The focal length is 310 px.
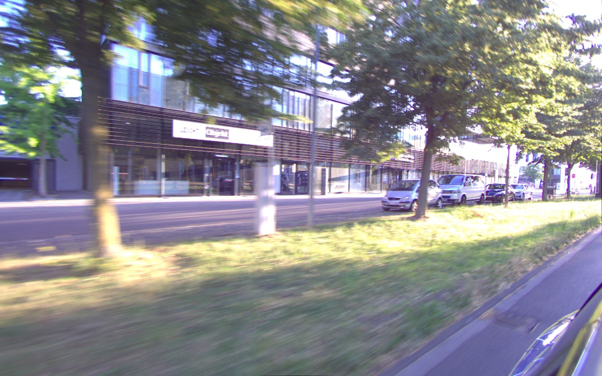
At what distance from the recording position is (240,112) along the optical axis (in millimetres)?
5610

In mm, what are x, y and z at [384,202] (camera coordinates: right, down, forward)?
(4351, 866, 15500)

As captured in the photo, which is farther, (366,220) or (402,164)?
(402,164)

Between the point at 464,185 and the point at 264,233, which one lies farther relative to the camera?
the point at 464,185

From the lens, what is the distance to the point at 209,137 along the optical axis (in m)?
19.1

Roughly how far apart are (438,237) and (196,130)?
14.9m

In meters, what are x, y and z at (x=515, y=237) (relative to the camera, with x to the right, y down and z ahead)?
(5.33, 1.24, 7.58)

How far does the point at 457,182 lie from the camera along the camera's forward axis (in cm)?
1840

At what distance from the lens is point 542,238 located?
291 inches

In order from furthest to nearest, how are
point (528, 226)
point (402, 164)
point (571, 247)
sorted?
1. point (402, 164)
2. point (528, 226)
3. point (571, 247)

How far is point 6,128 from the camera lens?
1390 cm

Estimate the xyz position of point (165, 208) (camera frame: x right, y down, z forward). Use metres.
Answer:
(-5.76, 1.00, 13.61)

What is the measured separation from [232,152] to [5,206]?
11309 mm

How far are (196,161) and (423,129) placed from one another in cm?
1977

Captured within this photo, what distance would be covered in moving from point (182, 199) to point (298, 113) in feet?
43.6

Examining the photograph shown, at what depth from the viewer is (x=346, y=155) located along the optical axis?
372 inches

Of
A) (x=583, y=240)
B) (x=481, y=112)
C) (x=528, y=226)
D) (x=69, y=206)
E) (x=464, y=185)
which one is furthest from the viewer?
(x=464, y=185)

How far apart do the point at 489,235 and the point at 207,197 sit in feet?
48.9

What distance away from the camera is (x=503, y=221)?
11315mm

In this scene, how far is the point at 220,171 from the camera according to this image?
77.4ft

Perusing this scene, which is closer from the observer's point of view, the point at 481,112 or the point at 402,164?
the point at 481,112

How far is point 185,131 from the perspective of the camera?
59.4ft

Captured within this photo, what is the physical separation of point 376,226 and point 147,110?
14684mm
